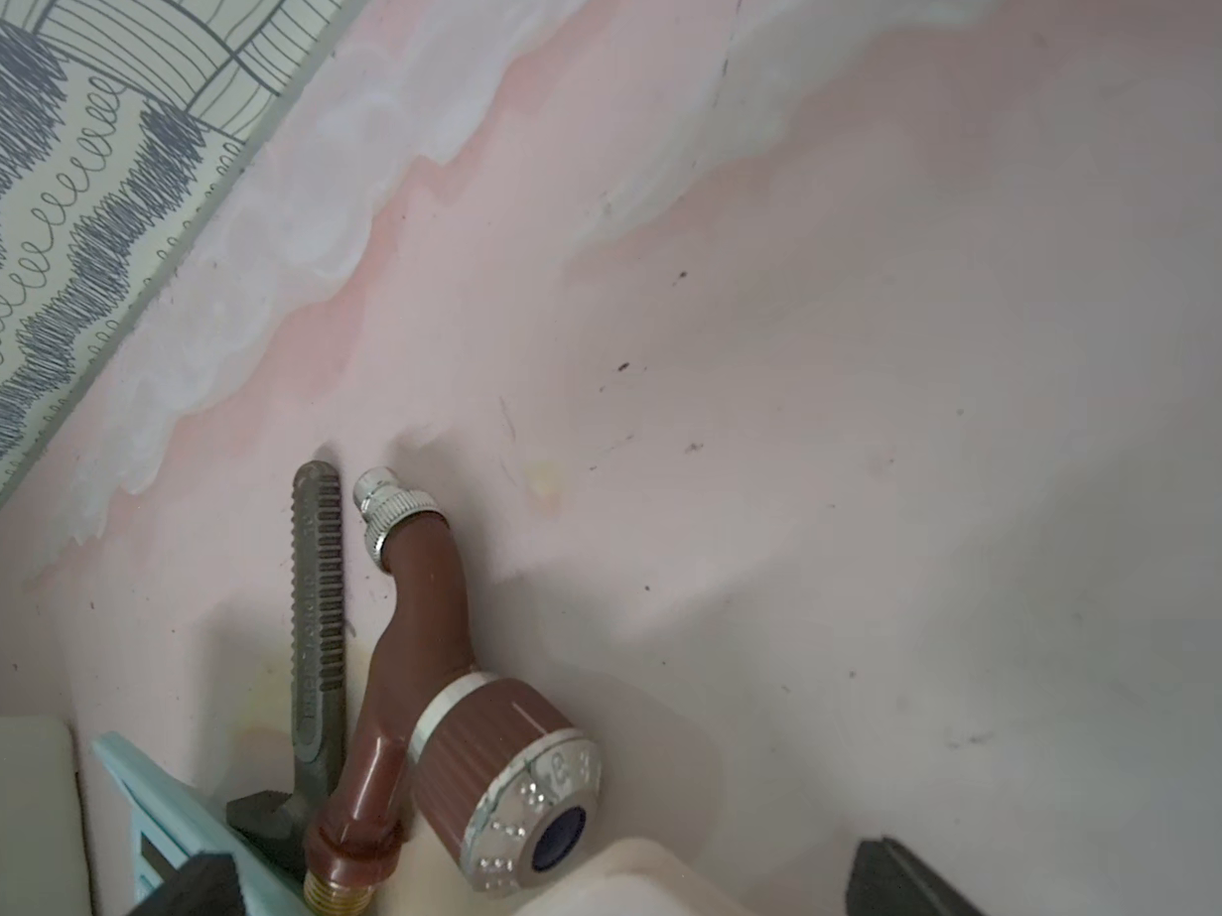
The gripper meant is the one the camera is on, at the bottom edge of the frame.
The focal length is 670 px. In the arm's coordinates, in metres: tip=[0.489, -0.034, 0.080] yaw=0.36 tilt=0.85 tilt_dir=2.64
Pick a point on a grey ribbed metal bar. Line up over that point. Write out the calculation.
Grey ribbed metal bar: at (317, 591)
Spot straight below the gripper: (629, 835)
Error right in the image ≈ -0.131 m
Error up in the image ≈ 0.040 m
Image right, in the arm's axes = (cos(yaw), sin(yaw)) = (cos(0.36), sin(0.36)) = (0.936, 0.352)
Image up, in the arm's axes = (-sin(yaw), cos(yaw)) = (-0.352, 0.936)
Move = error right × image right + error up × image up = -0.131 × (0.936, 0.352) + 0.040 × (-0.352, 0.936) = (-0.137, -0.009) m
New position = tip + move = (0.489, -0.034) + (-0.137, -0.009) = (0.352, -0.043) m
Distance to move = √((-0.137)² + (-0.009)²) = 0.137 m
Lined up to begin with (within 0.02 m)? 0.137 ≥ 0.02, so no
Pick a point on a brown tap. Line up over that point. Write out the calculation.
Brown tap: at (419, 631)
Spot straight below the gripper: (629, 835)
Error right in the image ≈ -0.067 m
Error up in the image ≈ 0.030 m
Image right, in the arm's axes = (cos(yaw), sin(yaw)) = (cos(0.36), sin(0.36)) = (0.936, 0.352)
Image up, in the arm's axes = (-sin(yaw), cos(yaw)) = (-0.352, 0.936)
Move = error right × image right + error up × image up = -0.067 × (0.936, 0.352) + 0.030 × (-0.352, 0.936) = (-0.073, 0.004) m
New position = tip + move = (0.489, -0.034) + (-0.073, 0.004) = (0.416, -0.030) m
Distance to move = √((-0.073)² + 0.004²) = 0.073 m
Lined up to begin with (within 0.02 m)? 0.073 ≥ 0.02, so no
